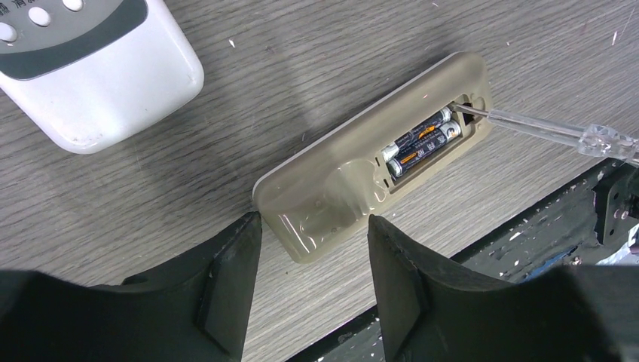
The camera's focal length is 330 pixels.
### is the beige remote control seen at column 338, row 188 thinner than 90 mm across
Yes.

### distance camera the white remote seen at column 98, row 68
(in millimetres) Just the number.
100

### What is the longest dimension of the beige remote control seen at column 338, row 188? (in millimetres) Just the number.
125

